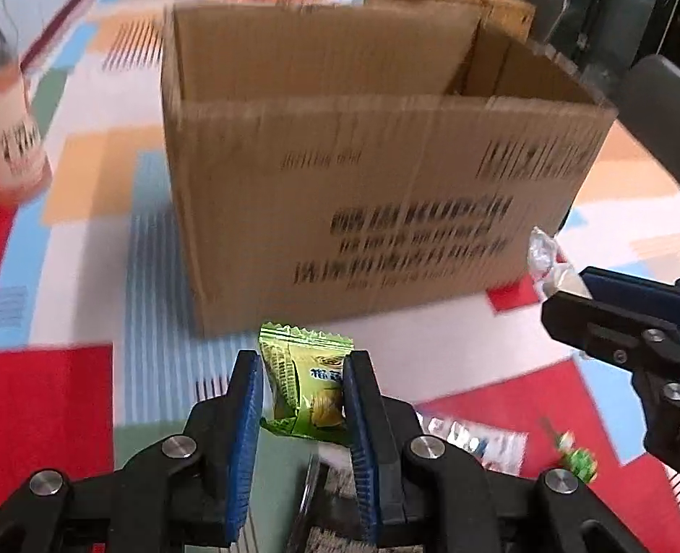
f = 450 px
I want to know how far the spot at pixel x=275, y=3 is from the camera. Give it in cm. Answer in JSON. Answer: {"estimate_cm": 24.2}
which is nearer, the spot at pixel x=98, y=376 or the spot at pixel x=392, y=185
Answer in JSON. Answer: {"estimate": "spot at pixel x=392, y=185"}
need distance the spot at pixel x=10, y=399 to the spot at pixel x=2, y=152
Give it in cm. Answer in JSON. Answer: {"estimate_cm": 19.2}
